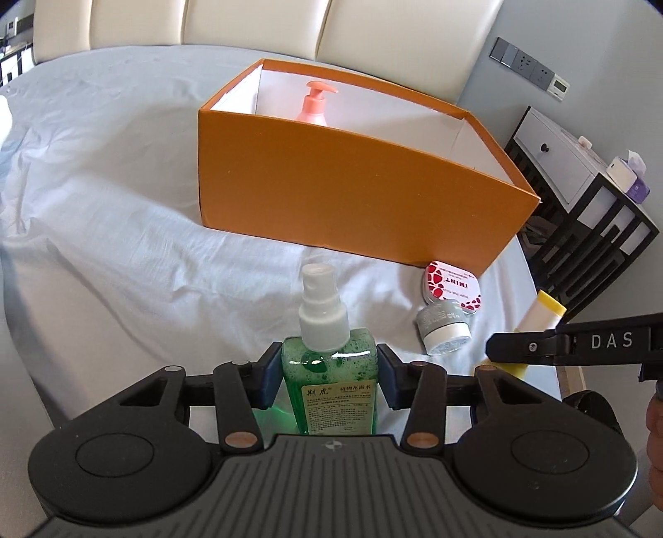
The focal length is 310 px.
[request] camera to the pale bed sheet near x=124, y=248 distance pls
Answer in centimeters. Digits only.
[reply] 23.8
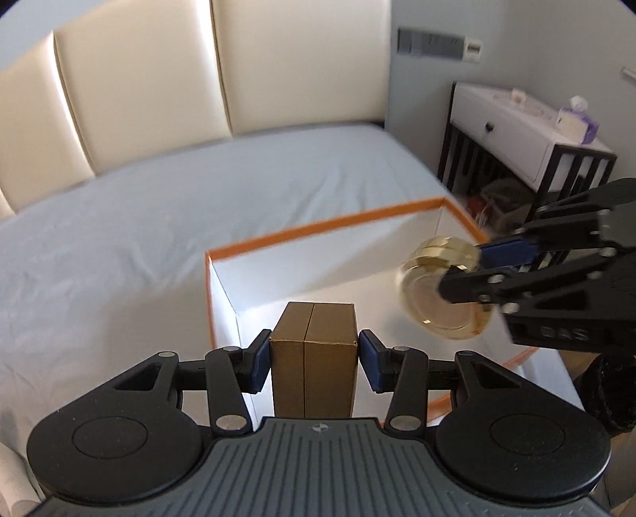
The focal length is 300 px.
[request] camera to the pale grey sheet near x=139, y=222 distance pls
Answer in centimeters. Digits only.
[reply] 54.6
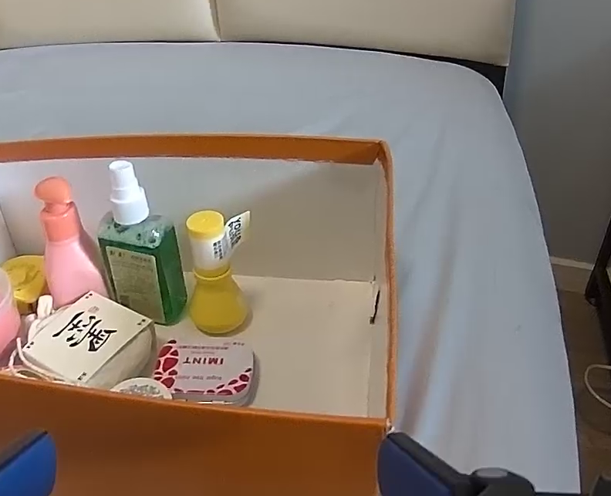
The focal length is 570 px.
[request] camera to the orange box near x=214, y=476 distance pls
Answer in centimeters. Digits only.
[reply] 22.2
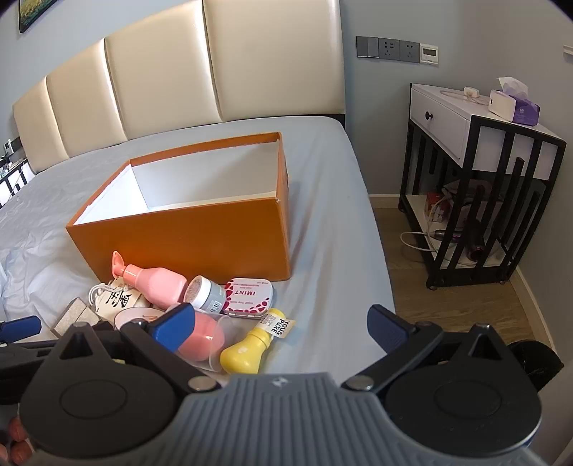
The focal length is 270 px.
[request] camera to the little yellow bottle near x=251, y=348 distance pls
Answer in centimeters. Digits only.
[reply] 23.0
